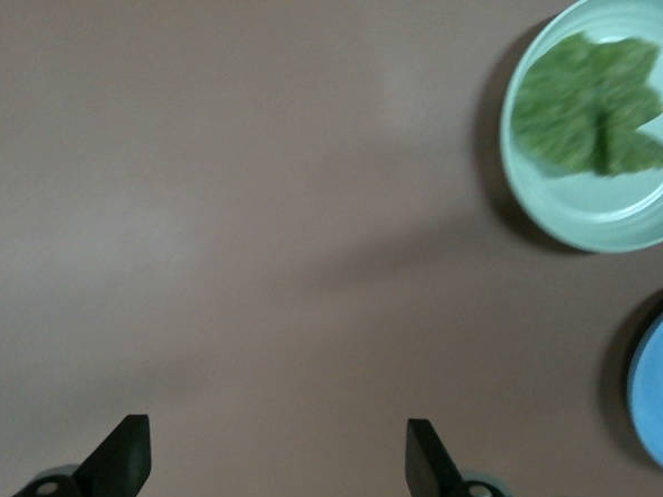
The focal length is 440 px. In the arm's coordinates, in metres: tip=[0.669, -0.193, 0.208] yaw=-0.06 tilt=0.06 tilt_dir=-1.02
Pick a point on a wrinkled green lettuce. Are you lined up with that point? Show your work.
Wrinkled green lettuce: pixel (584, 101)
Going straight down, the gripper lands at: (286, 314)
Offset right in the picture ≈ 0.232 m
Offset up in the picture ≈ 0.166 m
Picture right, in the arm's axes = (cos(yaw), sin(yaw)) = (cos(-0.06), sin(-0.06)) = (0.998, -0.060)
Picture up, in the arm's axes = (-sin(yaw), cos(yaw)) = (0.060, 0.998)
Move = offset right * picture right + offset up * picture up = 0.232 * (0.998, -0.060) + 0.166 * (0.060, 0.998) = (0.241, 0.152) m
New position = tip + move = (0.669, -0.193) + (0.241, 0.152) = (0.910, -0.041) m
Length of the move = sqrt(0.241^2 + 0.152^2) = 0.285 m
Lined up (within 0.02 m)? 0.285 >= 0.02, so no
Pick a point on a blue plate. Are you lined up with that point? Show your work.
Blue plate: pixel (646, 368)
Going straight down, the gripper lands at: (286, 314)
Offset right in the picture ≈ 0.313 m
Offset up in the picture ≈ -0.053 m
Picture right, in the arm's axes = (cos(yaw), sin(yaw)) = (cos(-0.06), sin(-0.06)) = (0.998, -0.060)
Picture up, in the arm's axes = (-sin(yaw), cos(yaw)) = (0.060, 0.998)
Move = offset right * picture right + offset up * picture up = 0.313 * (0.998, -0.060) + (-0.053) * (0.060, 0.998) = (0.309, -0.072) m
New position = tip + move = (0.669, -0.193) + (0.309, -0.072) = (0.978, -0.265) m
Length of the move = sqrt(0.309^2 + (-0.072)^2) = 0.317 m
Lined up (within 0.02 m)? 0.317 >= 0.02, so no
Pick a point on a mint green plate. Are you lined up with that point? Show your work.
Mint green plate: pixel (607, 214)
Going straight down, the gripper lands at: (286, 314)
Offset right in the picture ≈ 0.269 m
Offset up in the picture ≈ 0.080 m
Picture right, in the arm's axes = (cos(yaw), sin(yaw)) = (cos(-0.06), sin(-0.06)) = (0.998, -0.060)
Picture up, in the arm's axes = (-sin(yaw), cos(yaw)) = (0.060, 0.998)
Move = offset right * picture right + offset up * picture up = 0.269 * (0.998, -0.060) + 0.080 * (0.060, 0.998) = (0.273, 0.064) m
New position = tip + move = (0.669, -0.193) + (0.273, 0.064) = (0.942, -0.129) m
Length of the move = sqrt(0.273^2 + 0.064^2) = 0.280 m
Lined up (within 0.02 m)? 0.280 >= 0.02, so no
